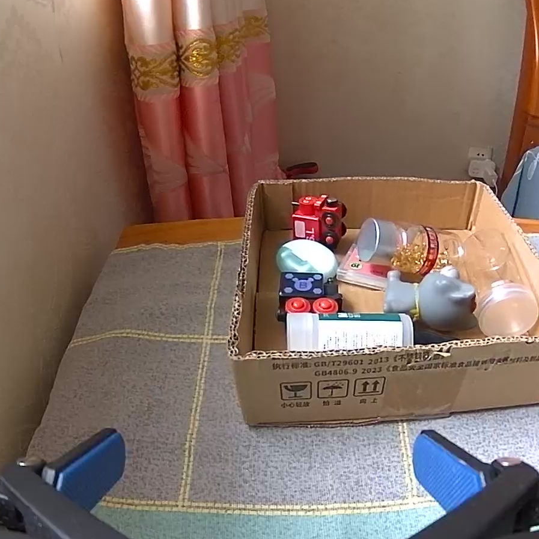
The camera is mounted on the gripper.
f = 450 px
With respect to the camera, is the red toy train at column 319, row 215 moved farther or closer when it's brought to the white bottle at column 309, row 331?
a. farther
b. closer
b. closer
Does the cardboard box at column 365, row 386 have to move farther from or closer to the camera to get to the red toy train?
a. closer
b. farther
b. farther
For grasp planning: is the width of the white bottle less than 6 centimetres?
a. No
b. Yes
b. Yes
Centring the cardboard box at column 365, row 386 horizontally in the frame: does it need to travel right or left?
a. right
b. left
b. left
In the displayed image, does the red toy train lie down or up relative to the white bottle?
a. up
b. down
a. up
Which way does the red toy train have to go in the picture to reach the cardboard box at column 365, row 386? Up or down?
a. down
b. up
a. down
